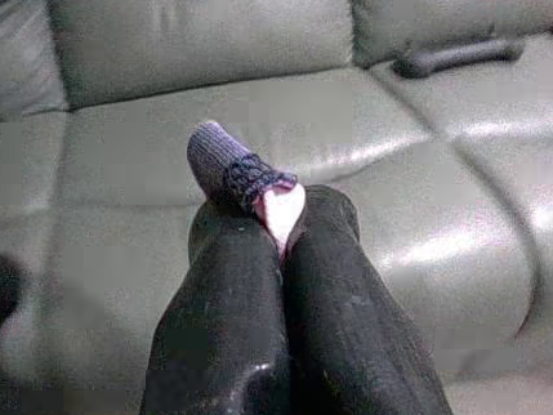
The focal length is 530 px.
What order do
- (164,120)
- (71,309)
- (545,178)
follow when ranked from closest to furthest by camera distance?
(71,309) → (545,178) → (164,120)

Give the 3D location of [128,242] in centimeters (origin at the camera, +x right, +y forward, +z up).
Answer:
(-16.5, 56.9, -3.9)

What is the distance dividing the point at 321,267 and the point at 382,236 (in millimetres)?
524

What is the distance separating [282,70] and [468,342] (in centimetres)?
51.4

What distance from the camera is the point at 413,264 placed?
0.56 meters

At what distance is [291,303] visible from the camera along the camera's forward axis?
0.07 m

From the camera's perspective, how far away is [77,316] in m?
0.50

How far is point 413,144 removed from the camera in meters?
0.73

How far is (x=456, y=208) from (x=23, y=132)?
25.01 inches

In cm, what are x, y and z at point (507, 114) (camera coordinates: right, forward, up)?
(33.2, 77.4, 13.6)

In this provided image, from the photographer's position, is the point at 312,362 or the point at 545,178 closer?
the point at 312,362

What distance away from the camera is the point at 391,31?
910 mm

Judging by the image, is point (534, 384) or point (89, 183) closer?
point (89, 183)

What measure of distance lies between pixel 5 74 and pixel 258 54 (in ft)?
1.35

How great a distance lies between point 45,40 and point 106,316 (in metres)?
0.54

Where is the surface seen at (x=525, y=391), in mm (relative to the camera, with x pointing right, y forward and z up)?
(402, 893, -298)

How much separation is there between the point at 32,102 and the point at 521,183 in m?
0.72

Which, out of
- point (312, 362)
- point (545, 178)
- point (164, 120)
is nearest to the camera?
point (312, 362)

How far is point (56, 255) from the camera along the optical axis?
1.826 feet

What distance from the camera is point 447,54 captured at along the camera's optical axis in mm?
861

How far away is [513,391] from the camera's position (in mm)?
892

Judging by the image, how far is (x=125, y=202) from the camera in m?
0.64
